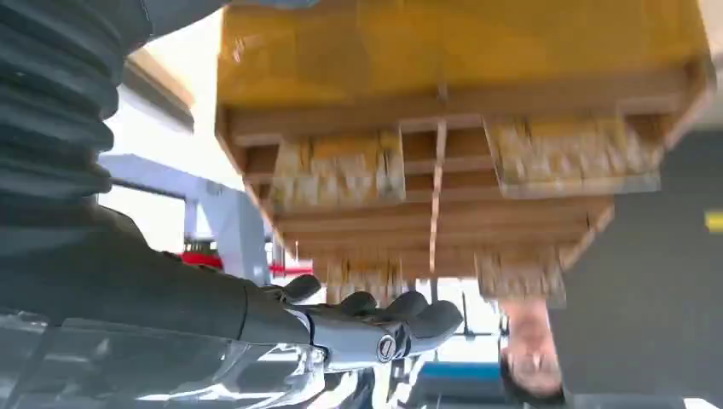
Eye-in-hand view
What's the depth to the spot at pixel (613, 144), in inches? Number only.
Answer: 5.4
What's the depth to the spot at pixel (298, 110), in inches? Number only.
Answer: 6.5
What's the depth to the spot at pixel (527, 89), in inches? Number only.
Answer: 6.0
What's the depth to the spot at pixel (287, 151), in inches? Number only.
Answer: 6.4
